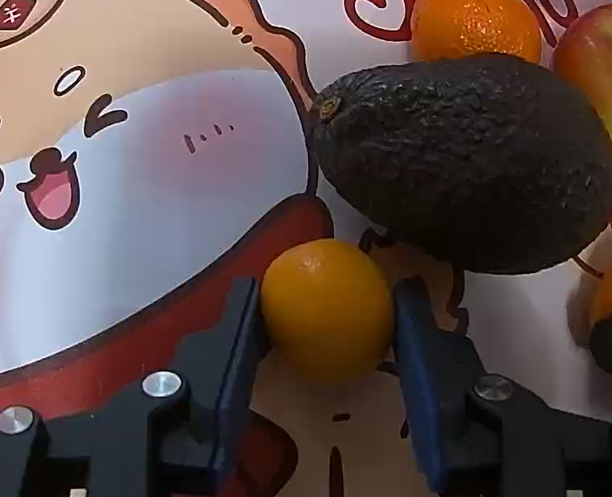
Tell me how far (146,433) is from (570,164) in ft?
0.334

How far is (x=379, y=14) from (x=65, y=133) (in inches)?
4.57

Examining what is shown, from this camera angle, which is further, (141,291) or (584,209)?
(141,291)

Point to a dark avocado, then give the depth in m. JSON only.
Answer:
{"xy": [467, 158], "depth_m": 0.103}

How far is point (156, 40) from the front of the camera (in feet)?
0.480

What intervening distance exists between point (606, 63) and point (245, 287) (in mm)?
121

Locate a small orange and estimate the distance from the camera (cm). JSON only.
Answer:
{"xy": [326, 311], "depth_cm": 10.8}

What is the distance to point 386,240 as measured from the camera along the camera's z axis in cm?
14.4

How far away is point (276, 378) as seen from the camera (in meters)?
0.130

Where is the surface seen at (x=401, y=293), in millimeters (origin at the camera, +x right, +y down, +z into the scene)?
(23, 11, 116)

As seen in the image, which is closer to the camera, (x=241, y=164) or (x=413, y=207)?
(x=413, y=207)

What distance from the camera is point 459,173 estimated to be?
10.4 cm

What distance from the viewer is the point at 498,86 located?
0.102m

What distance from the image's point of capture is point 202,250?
135mm

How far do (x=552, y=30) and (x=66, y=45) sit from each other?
19.3 cm

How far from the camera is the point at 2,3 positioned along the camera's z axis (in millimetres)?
140

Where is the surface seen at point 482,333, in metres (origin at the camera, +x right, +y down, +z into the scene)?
(0.053, 0.027, 0.142)

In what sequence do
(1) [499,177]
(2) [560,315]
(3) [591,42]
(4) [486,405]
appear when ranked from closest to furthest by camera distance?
1. (4) [486,405]
2. (1) [499,177]
3. (3) [591,42]
4. (2) [560,315]

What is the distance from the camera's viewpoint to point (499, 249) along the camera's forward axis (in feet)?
0.366
